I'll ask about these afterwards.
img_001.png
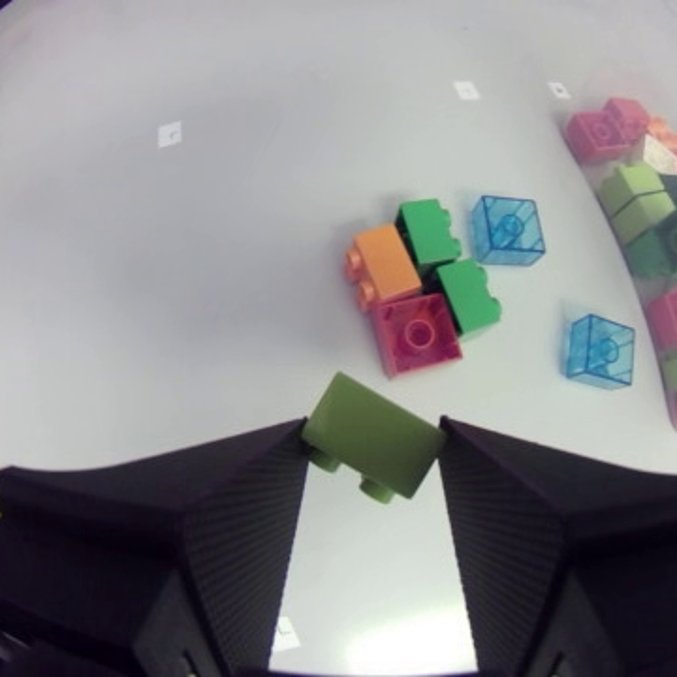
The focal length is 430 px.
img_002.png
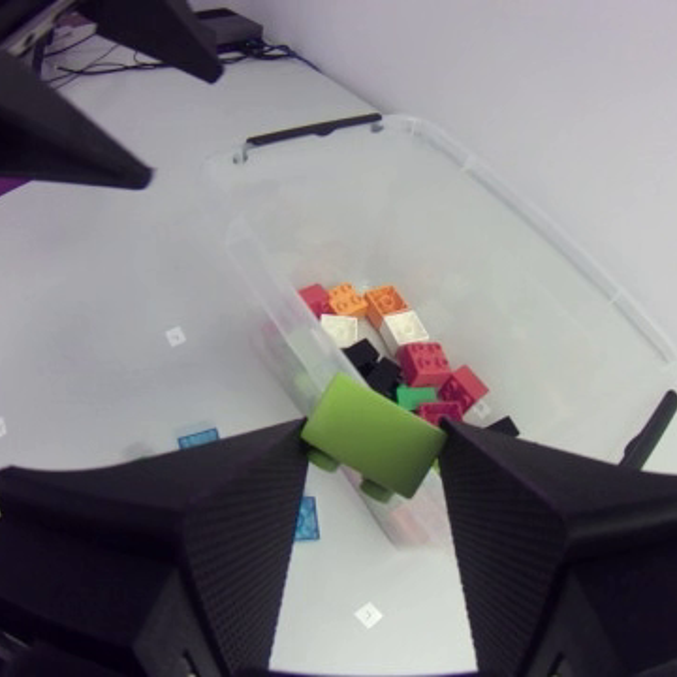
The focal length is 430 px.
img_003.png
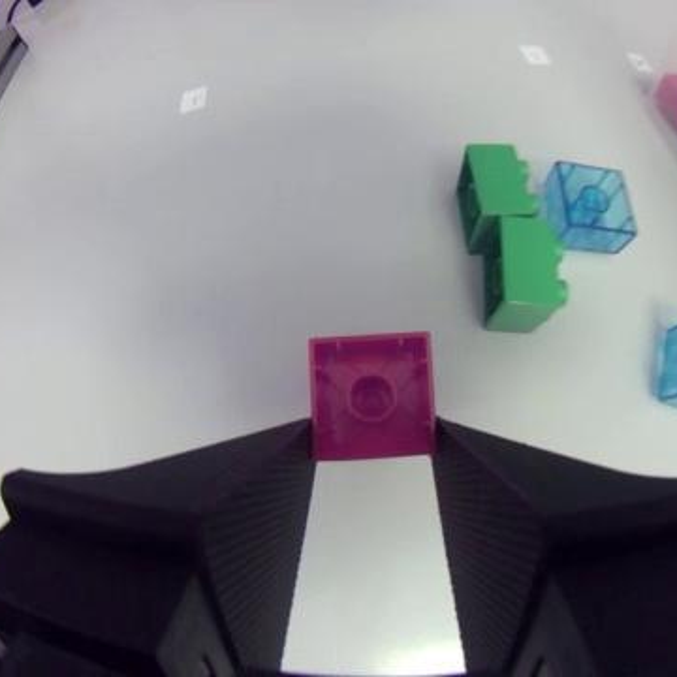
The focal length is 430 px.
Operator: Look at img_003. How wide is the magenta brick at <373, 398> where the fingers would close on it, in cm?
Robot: about 3.0 centimeters
